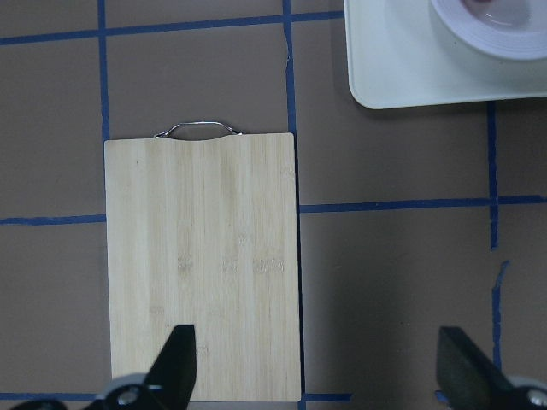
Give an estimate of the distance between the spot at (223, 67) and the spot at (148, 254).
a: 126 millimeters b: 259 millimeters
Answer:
b
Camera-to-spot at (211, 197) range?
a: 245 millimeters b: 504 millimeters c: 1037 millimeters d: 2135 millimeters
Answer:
b
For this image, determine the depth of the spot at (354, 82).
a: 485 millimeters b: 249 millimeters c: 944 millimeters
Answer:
a
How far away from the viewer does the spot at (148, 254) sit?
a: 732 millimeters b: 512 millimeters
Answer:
b
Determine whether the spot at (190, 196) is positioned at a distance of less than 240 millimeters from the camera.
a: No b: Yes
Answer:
a
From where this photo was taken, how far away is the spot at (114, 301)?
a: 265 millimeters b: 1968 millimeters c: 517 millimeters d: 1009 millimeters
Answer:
c
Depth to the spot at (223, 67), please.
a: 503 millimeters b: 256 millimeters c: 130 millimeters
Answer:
a
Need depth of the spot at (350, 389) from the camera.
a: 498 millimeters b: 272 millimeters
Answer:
a
